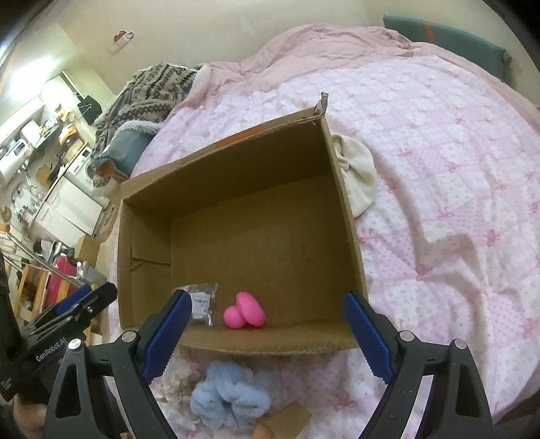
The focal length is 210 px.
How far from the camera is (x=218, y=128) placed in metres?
0.61

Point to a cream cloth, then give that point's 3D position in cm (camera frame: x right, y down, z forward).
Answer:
[357,173], at (12.5, -6.8, 28.1)

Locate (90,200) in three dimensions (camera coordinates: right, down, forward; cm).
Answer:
(-236.7, -31.1, 204.8)

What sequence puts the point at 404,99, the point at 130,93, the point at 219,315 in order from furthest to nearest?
the point at 130,93
the point at 404,99
the point at 219,315

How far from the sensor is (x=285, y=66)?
908mm

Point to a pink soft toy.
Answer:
[244,310]

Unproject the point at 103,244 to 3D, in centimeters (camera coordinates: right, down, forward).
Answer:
(-174.9, 22.3, 171.6)

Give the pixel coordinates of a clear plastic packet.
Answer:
(202,302)

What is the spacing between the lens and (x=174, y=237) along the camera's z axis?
333 millimetres

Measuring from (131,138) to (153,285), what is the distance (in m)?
0.54

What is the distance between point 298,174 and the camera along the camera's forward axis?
257mm

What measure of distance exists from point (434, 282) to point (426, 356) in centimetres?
18.6

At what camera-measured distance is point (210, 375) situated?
0.546 ft

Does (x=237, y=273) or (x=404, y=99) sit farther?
(x=404, y=99)

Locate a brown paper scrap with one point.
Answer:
(288, 422)

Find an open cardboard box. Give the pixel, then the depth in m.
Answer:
(343, 190), 0.145 m

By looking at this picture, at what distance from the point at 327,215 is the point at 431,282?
6.06 inches

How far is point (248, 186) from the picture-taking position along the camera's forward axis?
0.906ft

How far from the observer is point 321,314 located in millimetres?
213

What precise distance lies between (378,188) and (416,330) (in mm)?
202

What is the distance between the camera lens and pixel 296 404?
0.15 meters

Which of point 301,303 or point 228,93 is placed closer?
point 301,303
